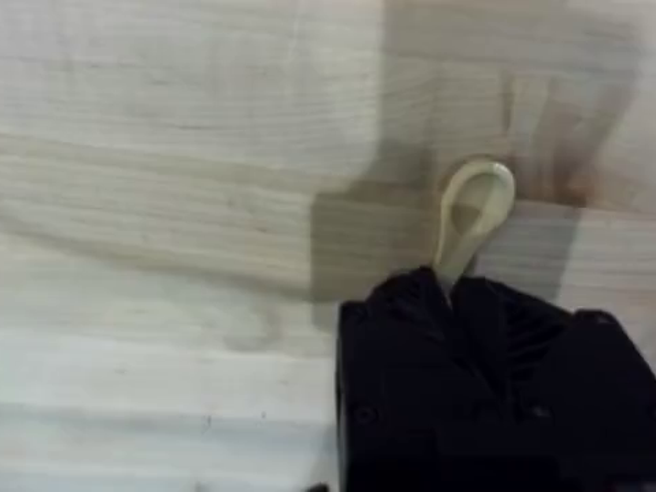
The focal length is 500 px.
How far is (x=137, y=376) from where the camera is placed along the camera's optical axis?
233 mm

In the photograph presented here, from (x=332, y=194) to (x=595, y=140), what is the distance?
9.7cm

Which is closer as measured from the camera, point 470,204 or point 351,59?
point 351,59

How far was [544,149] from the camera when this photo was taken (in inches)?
7.18

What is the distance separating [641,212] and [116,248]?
208 mm

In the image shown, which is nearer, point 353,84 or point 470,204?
point 353,84

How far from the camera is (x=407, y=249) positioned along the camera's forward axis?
20.2 centimetres

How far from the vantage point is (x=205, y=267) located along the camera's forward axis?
0.203 metres

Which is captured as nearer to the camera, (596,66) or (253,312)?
(596,66)

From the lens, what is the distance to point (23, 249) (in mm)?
196

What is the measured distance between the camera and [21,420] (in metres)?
0.246

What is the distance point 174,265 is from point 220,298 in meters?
0.024

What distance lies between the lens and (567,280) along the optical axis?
0.213 metres

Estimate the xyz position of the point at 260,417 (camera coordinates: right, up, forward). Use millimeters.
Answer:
(-34, -87, 250)

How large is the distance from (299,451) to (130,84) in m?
0.198

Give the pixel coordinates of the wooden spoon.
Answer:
(469, 220)

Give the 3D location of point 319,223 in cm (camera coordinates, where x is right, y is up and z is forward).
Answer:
(-0.3, 0.9, 19.5)

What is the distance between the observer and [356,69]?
16.6cm
